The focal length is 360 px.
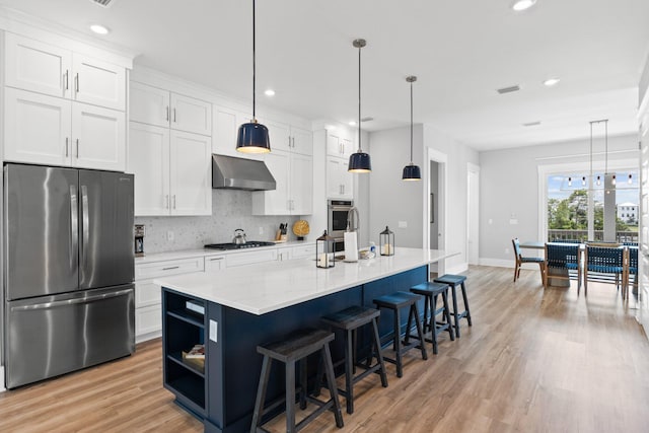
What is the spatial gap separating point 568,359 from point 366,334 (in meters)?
1.81

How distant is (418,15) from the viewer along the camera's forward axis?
9.23 feet

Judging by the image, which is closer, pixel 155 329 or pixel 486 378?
pixel 486 378

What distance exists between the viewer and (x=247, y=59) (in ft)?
11.8

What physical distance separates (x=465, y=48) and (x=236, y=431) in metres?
3.58

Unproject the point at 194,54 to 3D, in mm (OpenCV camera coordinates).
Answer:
(-1247, -1553, 3461)

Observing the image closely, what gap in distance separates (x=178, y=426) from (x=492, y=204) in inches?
323

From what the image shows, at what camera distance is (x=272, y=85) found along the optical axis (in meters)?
4.30

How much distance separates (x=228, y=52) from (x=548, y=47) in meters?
2.96

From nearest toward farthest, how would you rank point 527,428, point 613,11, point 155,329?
1. point 527,428
2. point 613,11
3. point 155,329

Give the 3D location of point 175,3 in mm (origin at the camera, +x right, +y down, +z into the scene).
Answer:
(-1086, -1557, 2645)

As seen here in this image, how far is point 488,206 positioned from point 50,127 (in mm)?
8449

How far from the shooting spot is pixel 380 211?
650cm

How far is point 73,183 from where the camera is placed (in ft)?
9.61

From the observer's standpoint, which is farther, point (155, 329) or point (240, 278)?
point (155, 329)

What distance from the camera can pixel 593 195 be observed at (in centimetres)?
761

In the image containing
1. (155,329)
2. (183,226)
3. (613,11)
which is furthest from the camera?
(183,226)

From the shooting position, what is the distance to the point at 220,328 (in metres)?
2.01

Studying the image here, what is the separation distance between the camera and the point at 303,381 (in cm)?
238

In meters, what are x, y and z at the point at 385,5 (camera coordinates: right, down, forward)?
(0.46, -1.57, 2.68)

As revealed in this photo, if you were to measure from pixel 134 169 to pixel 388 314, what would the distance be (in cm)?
293

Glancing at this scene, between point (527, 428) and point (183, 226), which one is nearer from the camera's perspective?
point (527, 428)

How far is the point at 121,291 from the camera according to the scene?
126 inches
